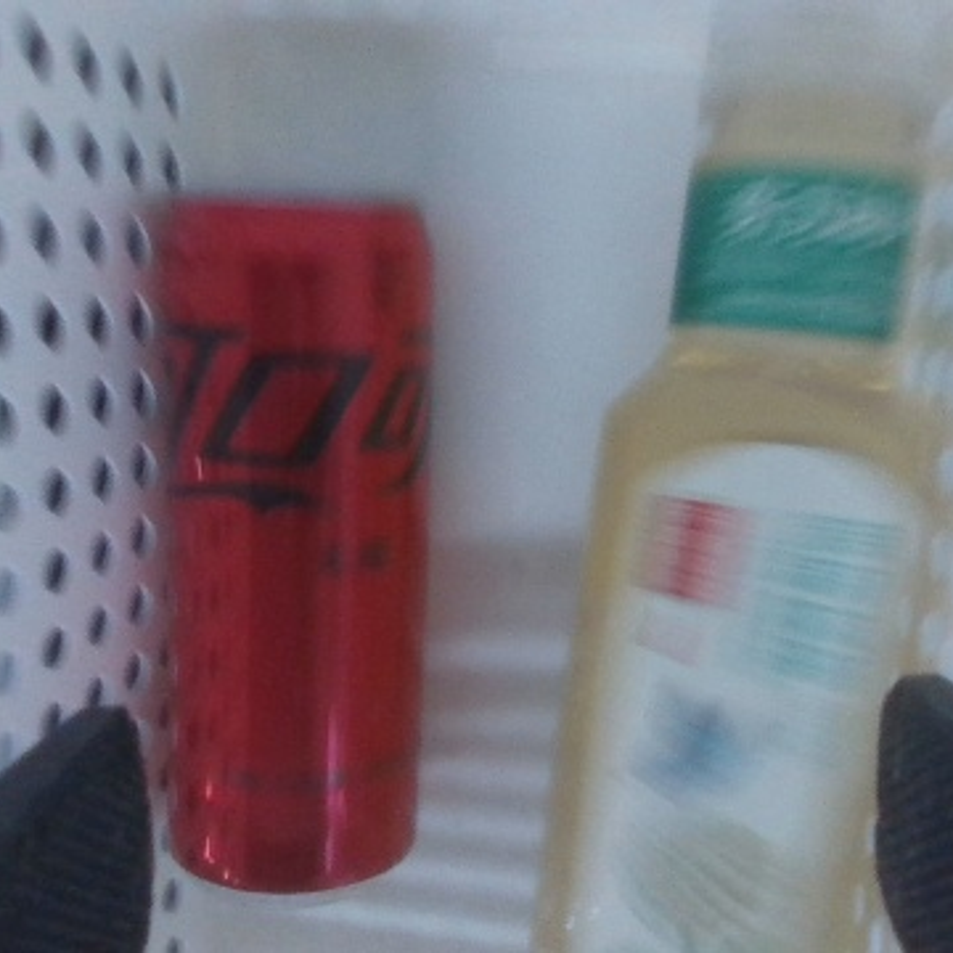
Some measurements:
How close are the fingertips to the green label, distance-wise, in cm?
11.6
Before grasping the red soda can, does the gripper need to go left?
Yes.
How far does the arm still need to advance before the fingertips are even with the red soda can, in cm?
10.8
